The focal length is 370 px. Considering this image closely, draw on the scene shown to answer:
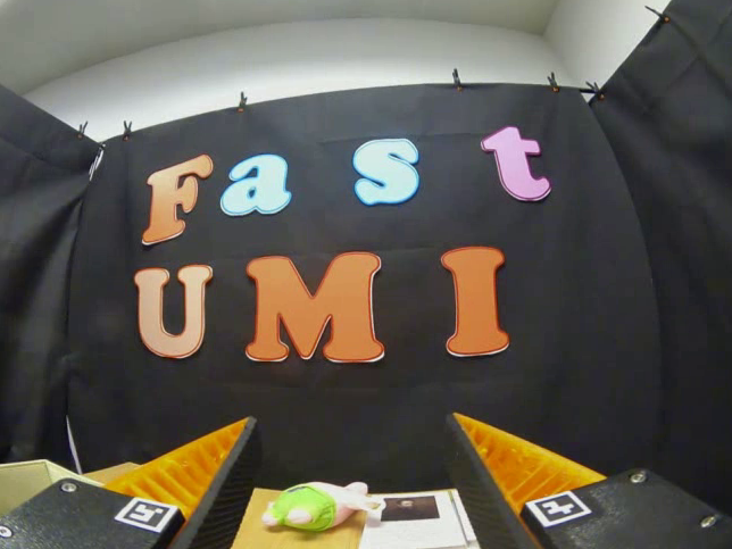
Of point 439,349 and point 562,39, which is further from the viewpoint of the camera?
point 562,39

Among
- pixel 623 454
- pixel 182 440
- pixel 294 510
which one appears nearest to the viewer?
pixel 294 510

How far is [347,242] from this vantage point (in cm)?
100.3

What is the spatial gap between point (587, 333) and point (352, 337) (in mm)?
600

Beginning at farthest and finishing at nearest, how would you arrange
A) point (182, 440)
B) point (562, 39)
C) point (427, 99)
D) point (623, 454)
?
point (562, 39)
point (427, 99)
point (182, 440)
point (623, 454)

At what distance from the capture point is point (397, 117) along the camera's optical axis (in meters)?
1.120

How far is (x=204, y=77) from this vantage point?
1.728 m

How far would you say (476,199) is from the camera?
3.243 ft

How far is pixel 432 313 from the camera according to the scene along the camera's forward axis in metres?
0.913

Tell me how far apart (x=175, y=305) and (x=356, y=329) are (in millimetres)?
562

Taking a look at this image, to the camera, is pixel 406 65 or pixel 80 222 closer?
pixel 80 222

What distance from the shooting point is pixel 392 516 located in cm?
51.9

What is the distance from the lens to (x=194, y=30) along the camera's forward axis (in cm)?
178.5

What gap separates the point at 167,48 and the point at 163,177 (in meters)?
1.675

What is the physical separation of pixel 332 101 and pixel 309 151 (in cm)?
26.8

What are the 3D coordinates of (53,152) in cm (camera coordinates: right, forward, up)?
(-129.4, 106.0, 57.3)

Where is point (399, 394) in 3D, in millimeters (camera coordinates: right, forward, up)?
(82, 857, -334)

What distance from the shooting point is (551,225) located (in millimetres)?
932

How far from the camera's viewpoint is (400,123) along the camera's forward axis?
1.109 meters

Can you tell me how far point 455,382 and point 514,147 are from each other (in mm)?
797

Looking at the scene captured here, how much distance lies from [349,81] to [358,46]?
396mm

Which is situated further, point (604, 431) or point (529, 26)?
point (529, 26)

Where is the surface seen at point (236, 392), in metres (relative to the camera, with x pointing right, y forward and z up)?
(-0.341, 0.908, -0.364)
